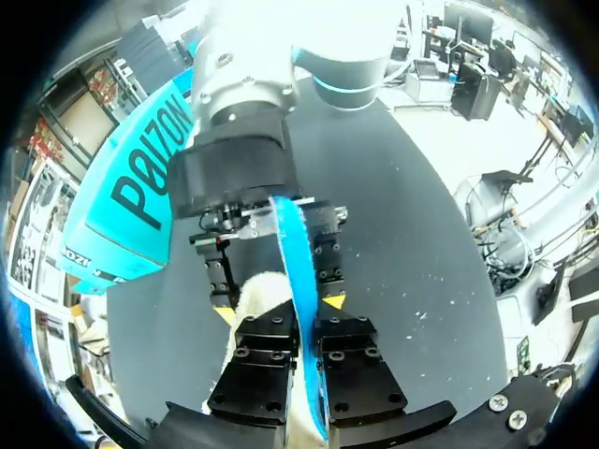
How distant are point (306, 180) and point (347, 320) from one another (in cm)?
19.4

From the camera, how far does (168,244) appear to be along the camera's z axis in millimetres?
255

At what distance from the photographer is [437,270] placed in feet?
0.566

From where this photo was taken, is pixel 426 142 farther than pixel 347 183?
Yes

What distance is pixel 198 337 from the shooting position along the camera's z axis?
0.605 ft

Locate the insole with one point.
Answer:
(291, 280)

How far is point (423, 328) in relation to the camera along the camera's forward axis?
0.152 metres

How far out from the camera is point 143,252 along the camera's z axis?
204mm

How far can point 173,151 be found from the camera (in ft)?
1.010

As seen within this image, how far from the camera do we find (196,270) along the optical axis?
0.726ft

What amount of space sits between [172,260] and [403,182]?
0.329 metres

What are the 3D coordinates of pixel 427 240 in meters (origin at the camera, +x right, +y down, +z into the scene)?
(0.134, 0.012, 0.188)

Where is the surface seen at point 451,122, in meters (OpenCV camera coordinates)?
(1.350, -0.998, 1.245)

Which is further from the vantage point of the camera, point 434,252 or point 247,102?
point 434,252

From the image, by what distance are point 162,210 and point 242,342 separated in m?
0.288

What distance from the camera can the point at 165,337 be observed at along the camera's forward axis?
0.188m

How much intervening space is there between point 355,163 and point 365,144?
0.043m

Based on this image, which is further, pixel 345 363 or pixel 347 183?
pixel 347 183
